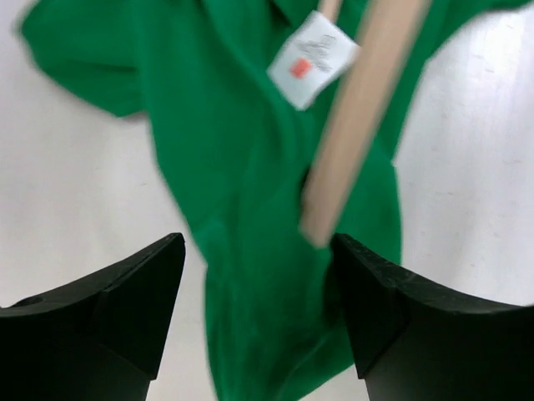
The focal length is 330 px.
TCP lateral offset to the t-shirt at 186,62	4 cm left.
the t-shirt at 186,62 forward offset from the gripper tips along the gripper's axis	10 cm.
